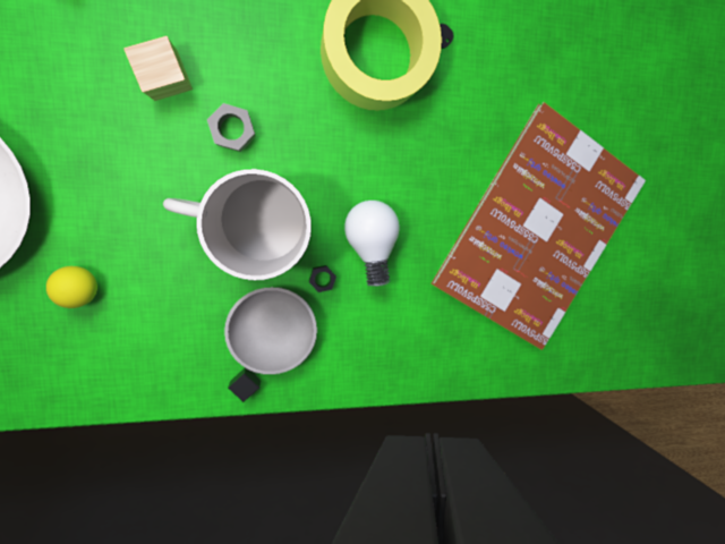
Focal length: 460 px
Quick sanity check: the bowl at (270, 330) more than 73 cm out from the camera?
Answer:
No.
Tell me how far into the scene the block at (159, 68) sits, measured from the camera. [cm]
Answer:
Roughly 41.2 cm.
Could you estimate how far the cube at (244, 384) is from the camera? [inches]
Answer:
Roughly 18.9 in.
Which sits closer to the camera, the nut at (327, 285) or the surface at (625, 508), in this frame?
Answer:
The nut at (327, 285).
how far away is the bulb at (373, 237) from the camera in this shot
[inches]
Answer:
Roughly 17.5 in.
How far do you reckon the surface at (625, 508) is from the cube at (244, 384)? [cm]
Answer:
Roughly 73.5 cm.
